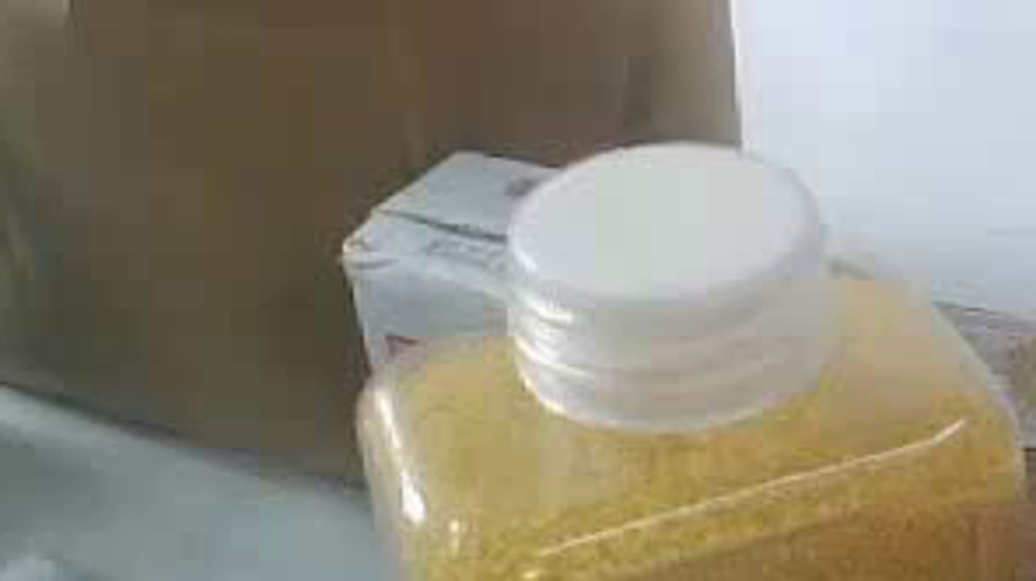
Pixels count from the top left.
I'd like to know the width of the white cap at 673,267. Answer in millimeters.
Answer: 39 millimeters
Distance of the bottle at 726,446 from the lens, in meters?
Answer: 0.212 meters
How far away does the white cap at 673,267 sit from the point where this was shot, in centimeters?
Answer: 20.7 centimeters
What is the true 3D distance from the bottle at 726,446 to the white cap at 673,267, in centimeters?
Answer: 2.3 centimeters
